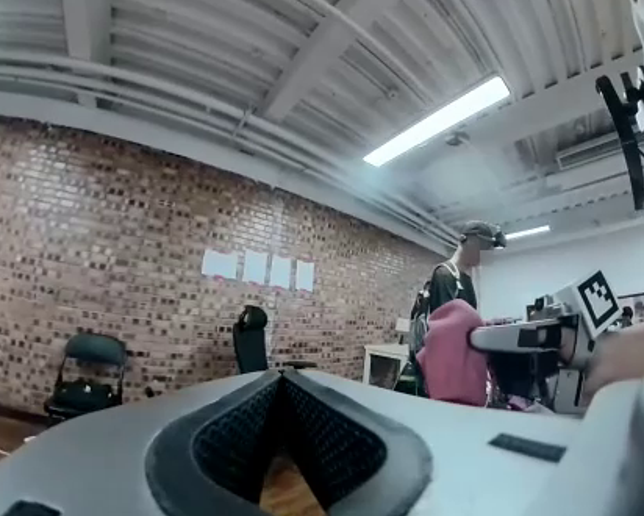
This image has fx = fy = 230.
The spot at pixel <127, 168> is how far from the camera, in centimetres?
144.0 centimetres
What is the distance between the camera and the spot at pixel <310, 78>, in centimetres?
145.7 centimetres
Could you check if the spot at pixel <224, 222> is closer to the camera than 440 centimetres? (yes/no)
yes
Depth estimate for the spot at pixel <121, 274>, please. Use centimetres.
134.8 centimetres
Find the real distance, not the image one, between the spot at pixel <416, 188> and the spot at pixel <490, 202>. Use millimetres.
1435 millimetres
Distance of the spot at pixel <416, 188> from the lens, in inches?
135.6 inches
